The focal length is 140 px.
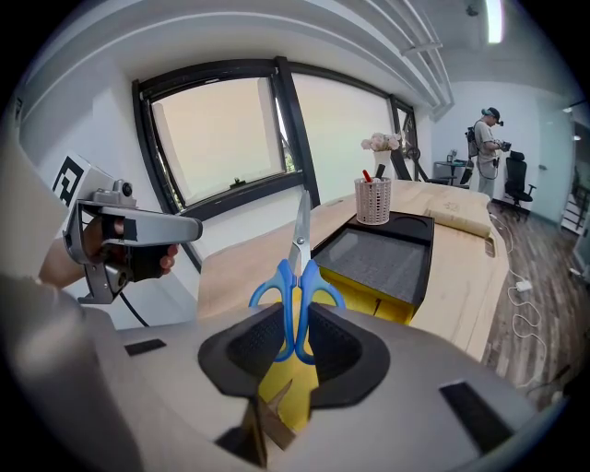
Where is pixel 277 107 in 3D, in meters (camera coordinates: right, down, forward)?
(-0.136, -0.942, 0.807)

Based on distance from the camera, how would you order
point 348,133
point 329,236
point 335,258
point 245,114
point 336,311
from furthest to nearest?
point 348,133
point 245,114
point 329,236
point 335,258
point 336,311

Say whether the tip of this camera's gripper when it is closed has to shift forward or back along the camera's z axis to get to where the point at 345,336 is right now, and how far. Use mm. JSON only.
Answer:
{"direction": "back", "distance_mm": 43}

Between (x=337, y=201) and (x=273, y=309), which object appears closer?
(x=273, y=309)

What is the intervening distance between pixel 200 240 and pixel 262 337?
939 mm

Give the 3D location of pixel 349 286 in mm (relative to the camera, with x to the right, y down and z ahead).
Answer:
(105, 100, 254)

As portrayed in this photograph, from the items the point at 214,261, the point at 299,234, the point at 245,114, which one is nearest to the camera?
the point at 299,234

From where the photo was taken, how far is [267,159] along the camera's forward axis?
3.281 feet

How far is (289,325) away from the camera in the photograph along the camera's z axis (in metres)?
0.102

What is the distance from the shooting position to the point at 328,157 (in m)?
1.076

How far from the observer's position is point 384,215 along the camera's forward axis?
0.946 ft

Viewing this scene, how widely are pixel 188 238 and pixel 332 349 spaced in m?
0.161

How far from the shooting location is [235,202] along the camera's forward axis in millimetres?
802

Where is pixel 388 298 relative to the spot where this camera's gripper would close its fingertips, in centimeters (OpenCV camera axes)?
(14.6, 4.2, 7.0)

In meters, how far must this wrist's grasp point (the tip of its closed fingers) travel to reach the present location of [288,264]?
0.030

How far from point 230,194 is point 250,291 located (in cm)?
66.8

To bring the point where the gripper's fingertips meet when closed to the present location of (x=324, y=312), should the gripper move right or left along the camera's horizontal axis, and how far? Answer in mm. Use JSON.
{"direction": "right", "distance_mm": 27}

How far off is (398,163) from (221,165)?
5.163 feet

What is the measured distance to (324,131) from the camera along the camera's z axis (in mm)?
996

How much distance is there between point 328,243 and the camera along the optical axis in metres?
0.303

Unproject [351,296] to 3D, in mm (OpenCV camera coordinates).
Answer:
(104, 115, 239)

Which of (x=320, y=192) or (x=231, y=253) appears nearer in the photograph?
(x=231, y=253)

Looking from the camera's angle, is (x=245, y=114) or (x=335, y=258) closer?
(x=335, y=258)

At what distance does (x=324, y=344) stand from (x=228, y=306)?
0.292 m

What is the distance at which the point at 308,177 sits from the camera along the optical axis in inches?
37.38

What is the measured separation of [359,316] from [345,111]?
163.6cm

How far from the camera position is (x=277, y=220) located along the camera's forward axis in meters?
1.049
